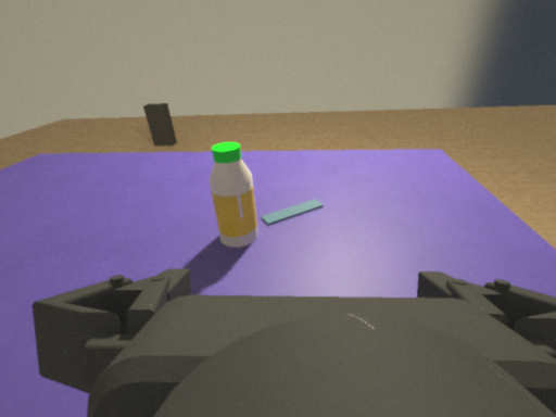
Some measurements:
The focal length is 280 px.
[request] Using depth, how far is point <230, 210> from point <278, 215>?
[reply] About 9.3 cm
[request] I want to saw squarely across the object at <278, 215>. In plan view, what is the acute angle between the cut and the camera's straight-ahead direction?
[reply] About 28°
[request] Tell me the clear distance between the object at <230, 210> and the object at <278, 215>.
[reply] About 1.7 cm
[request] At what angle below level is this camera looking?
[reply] About 31°
